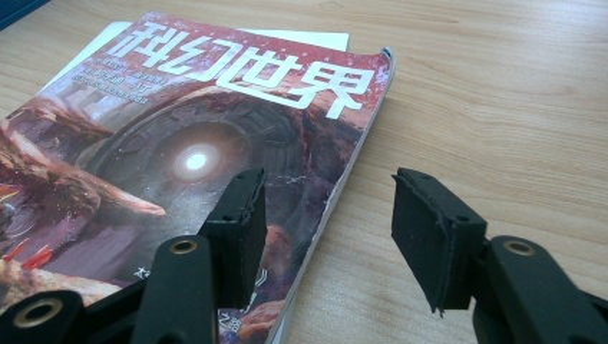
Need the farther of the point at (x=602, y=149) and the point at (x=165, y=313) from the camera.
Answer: Between the point at (x=602, y=149) and the point at (x=165, y=313), the object deeper in the scene is the point at (x=602, y=149).
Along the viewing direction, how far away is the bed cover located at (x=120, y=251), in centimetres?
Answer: I can't spot any bed cover.
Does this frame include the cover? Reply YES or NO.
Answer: YES
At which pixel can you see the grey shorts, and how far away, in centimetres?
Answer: No grey shorts in view, so I can't say.
